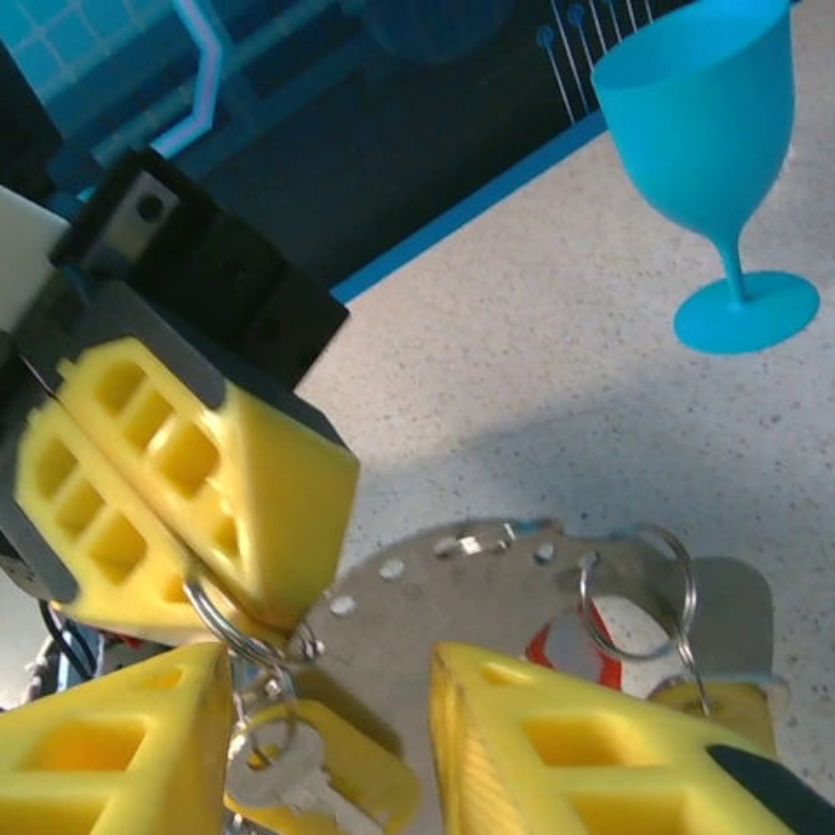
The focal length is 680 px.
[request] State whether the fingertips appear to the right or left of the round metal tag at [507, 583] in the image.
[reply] left
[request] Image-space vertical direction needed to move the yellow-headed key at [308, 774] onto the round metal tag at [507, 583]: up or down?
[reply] up
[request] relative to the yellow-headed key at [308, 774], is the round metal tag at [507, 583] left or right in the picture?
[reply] right
